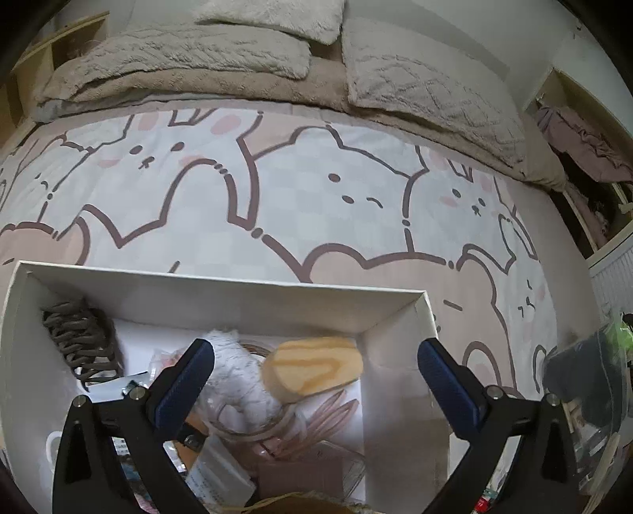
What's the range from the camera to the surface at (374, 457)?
6.7 inches.
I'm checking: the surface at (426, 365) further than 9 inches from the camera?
Nope.
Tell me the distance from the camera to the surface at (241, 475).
4.8 inches.
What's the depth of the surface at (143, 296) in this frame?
5.0 inches.
